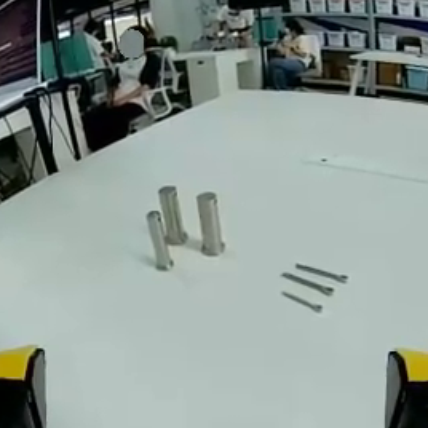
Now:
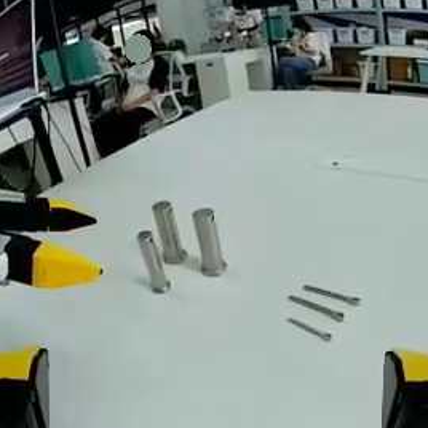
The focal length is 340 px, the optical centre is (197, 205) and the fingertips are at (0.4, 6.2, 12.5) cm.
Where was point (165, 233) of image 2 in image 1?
[169, 216]
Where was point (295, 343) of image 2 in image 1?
[289, 318]
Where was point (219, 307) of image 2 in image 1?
[219, 284]
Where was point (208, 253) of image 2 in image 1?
[209, 234]
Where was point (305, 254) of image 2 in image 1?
[297, 238]
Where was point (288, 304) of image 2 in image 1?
[282, 280]
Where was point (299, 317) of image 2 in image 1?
[292, 291]
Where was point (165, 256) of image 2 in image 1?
[168, 237]
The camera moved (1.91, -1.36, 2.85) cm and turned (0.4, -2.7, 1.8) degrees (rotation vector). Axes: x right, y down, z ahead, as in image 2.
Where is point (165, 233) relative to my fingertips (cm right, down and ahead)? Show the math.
Match in image 1: (169, 216)
Lens distortion: small
With the camera's turn undone = (169, 216) rotated by (-0.4, 2.7, -1.8) degrees = (185, 219)
Disparity in x = 185 - 165 = 20 px
Pixels from centre = 185 - 197 = -12 px
Depth = (focal length * move right - pixels from centre * move ahead) / disparity = (340 * 1.91 - (-12) * 2.85) / 20 = (649.4 - (-34.2)) / 20 = 683.6 / 20 = 34.2 cm
Right of the camera = (x - centre x) * depth / focal length = (165 - 197) * 34.2 / 340 = -3.2 cm
Down from the camera = (y - centre y) * depth / focal length = (233 - 205) * 34.2 / 340 = 2.8 cm
Offset = (right, down, depth) - fingertips = (-3.2, 2.8, 34.2) - (0.4, 6.2, 12.5) = (-3.6, -3.4, 21.7) cm
Would closing now pinch that exact spot? no
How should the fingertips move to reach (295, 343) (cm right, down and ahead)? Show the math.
Match in image 1: (289, 318)
Lens distortion: too large to triangulate
Estimated depth ≈ 23.3 cm
Right of the camera ≈ 7.3 cm
Down from the camera ≈ 10.4 cm
Offset = (right, down, depth) - fingertips = (7.3, 10.4, 23.3) - (0.4, 6.2, 12.5) = (6.9, 4.2, 10.8) cm
Would closing now pinch that exact spot? no
